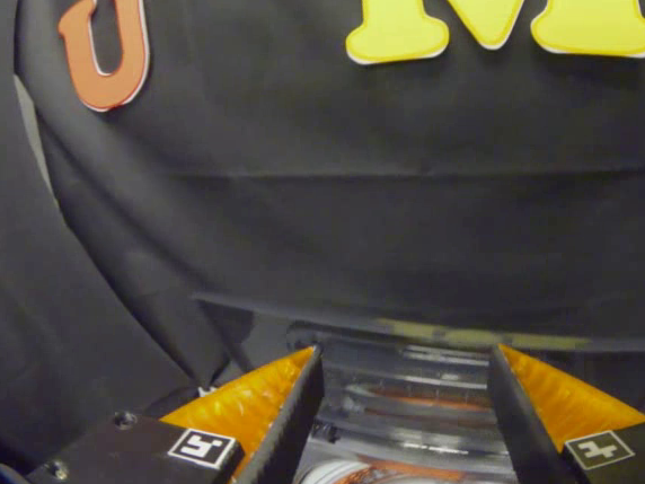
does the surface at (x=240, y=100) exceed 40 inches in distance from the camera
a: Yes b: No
b
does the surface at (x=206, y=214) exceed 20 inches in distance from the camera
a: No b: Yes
b
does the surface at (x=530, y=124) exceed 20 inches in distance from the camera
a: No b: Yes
a
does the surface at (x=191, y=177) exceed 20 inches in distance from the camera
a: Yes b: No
a
